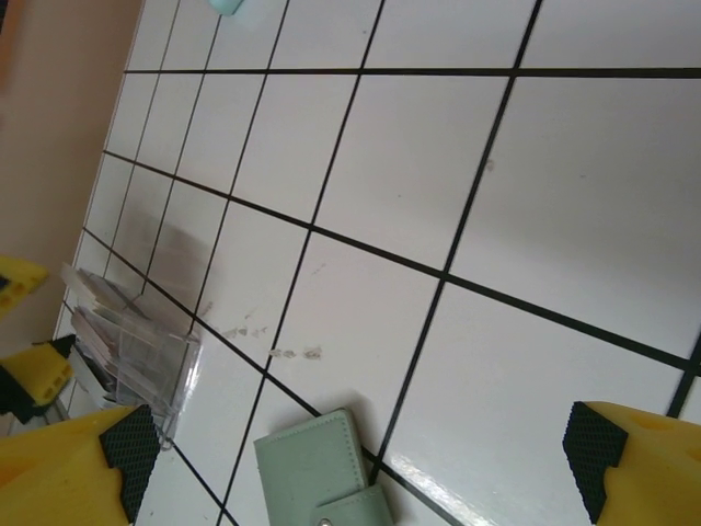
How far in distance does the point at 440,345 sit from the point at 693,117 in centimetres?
13.1

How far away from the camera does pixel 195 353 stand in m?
0.34

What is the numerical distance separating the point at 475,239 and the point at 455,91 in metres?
0.08

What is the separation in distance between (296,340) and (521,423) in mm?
140

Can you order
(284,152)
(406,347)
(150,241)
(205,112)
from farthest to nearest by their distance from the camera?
(150,241) > (205,112) > (284,152) > (406,347)

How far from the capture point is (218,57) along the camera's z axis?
37.9 cm

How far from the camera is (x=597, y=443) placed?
0.08m

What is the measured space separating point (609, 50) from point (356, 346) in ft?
0.58

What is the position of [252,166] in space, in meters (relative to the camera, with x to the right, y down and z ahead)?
(-0.073, -0.076, 0.324)

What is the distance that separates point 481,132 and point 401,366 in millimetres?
121

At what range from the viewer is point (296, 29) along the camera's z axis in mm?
311

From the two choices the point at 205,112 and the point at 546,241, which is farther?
the point at 205,112

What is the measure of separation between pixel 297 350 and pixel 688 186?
0.678ft

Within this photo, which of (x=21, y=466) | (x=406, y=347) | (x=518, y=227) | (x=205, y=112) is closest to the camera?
(x=21, y=466)

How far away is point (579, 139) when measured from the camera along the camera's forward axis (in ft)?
0.58

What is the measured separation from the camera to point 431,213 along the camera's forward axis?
21.8 cm

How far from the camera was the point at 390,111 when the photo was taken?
0.24m

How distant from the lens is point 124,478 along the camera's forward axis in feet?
0.27

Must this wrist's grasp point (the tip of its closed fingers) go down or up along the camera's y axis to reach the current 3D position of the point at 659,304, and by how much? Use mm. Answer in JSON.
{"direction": "up", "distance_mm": 21}

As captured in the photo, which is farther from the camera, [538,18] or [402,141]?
[402,141]

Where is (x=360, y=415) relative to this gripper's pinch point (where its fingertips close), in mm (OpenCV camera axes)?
(4, 44, 136)

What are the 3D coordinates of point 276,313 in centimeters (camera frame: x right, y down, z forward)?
(-4.8, 3.0, 28.4)

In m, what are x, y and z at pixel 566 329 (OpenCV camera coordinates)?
(0.086, 0.024, 0.170)

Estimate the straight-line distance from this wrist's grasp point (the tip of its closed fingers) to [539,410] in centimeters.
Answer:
11.1

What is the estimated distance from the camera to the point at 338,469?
0.716ft

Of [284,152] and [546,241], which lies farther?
[284,152]

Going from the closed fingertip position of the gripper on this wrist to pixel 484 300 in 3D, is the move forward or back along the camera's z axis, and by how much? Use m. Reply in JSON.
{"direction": "forward", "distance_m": 0.101}
